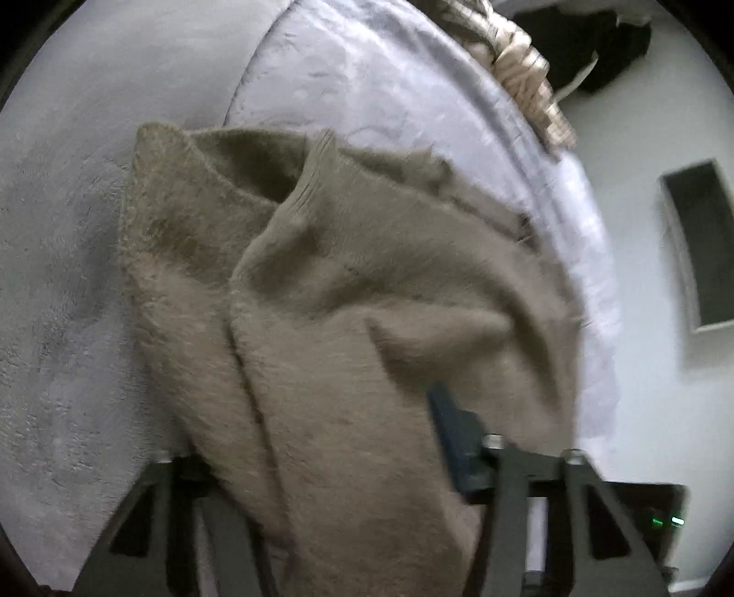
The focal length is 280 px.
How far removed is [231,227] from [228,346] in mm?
60

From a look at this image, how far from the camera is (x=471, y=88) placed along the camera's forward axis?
0.853ft

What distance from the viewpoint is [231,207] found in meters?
0.128

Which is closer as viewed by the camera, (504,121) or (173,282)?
(173,282)

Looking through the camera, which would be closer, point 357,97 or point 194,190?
point 194,190

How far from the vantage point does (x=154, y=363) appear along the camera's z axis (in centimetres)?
9.6

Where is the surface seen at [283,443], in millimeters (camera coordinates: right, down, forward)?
(-33, 52, 100)

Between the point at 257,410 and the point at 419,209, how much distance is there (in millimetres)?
159

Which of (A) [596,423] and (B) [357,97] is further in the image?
(A) [596,423]

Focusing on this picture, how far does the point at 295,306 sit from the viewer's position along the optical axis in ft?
0.441

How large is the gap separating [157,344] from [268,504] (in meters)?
0.079

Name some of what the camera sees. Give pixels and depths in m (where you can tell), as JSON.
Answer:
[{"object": "striped beige cloth", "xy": [523, 64]}, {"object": "grey bed cover", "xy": [60, 256]}, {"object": "fuzzy olive-brown knit garment", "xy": [348, 294], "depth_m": 0.152}]

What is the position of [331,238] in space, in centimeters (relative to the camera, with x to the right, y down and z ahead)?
(-2.0, -4.0, 14.9)

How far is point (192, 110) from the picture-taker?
0.381ft

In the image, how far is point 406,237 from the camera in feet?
0.562

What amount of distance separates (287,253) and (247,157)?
68 mm

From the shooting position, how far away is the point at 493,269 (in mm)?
207

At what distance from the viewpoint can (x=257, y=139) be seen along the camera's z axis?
13.4cm
